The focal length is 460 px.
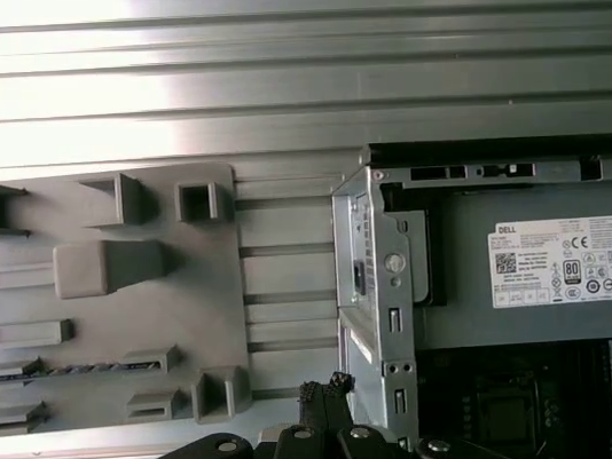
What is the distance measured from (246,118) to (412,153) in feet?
0.660

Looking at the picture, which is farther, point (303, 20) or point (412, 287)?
point (303, 20)

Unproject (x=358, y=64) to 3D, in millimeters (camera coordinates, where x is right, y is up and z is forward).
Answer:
(44, 141, 386)

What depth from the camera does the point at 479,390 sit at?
0.367 meters

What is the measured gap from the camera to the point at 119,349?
366 mm

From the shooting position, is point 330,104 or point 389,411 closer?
point 389,411

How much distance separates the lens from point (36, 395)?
0.362m

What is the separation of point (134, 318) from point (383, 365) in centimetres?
23.4

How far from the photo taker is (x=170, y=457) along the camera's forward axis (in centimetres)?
9.8

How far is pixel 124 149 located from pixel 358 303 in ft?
0.755

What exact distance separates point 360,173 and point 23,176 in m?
0.295

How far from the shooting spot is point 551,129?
0.391 meters

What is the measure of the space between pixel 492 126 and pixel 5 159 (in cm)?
41.3

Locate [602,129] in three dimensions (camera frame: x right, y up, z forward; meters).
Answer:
(0.255, 0.086, 0.393)

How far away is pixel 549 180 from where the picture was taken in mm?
223

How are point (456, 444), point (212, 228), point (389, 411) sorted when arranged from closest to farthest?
point (456, 444)
point (389, 411)
point (212, 228)

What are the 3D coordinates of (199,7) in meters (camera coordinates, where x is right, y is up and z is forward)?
(-0.090, 0.189, 0.380)

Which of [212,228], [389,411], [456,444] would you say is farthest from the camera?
[212,228]

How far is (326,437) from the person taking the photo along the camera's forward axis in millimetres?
121

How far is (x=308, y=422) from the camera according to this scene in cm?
13.2

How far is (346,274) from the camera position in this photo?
0.370 metres

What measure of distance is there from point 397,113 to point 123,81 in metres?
0.233

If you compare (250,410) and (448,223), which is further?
(250,410)
